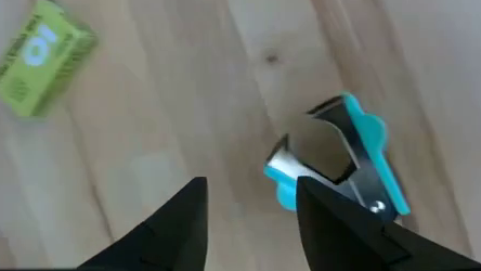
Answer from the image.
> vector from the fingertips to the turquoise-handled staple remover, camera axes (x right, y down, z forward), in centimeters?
(3.9, -0.1, 1.5)
